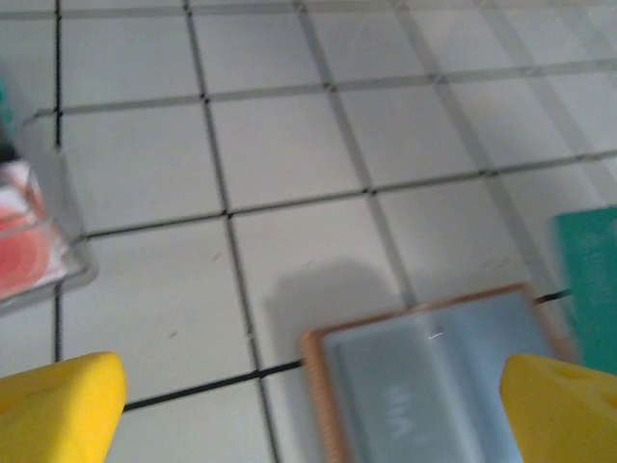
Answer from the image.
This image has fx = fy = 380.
Query: Please say distance from gripper finger tip until the teal-green card near (588, 233).
Result: The separation between the fingertips and the teal-green card near (588, 233) measures 5.4 inches.
